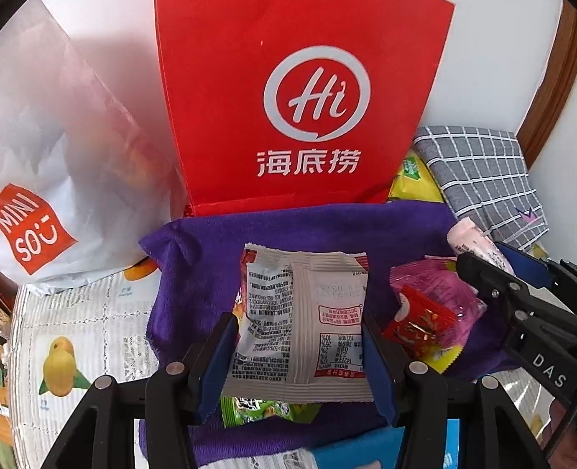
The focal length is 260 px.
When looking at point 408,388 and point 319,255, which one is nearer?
point 408,388

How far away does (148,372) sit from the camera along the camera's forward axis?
0.566ft

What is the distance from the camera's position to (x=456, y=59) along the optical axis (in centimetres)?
25.7

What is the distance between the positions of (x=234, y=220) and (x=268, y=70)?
0.145m

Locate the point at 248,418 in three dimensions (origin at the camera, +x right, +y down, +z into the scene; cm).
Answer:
(-3.0, 13.3, 15.1)

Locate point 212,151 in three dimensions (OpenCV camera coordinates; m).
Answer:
(-0.061, -0.068, 0.194)

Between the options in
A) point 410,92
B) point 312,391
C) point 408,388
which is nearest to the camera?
point 408,388

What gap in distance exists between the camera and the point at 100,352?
17.6 centimetres

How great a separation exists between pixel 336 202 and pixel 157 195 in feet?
0.604

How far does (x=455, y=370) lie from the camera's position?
0.580ft

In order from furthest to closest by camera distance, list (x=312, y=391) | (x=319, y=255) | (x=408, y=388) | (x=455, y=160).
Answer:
1. (x=455, y=160)
2. (x=319, y=255)
3. (x=312, y=391)
4. (x=408, y=388)

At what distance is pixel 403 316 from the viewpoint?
0.592 feet

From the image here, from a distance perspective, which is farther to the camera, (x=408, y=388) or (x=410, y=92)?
(x=410, y=92)

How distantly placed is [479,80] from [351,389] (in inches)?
19.12

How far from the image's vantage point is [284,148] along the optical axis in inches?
8.21

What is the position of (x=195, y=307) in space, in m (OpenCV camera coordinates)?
(-0.081, 0.062, 0.206)

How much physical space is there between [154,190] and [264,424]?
22.1 centimetres

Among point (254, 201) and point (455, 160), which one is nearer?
point (254, 201)

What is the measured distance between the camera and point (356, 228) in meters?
0.279

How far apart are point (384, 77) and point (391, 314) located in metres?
0.213

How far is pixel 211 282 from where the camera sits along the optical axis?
0.230 m

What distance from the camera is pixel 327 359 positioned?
94 millimetres

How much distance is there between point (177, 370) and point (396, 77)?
0.235 meters
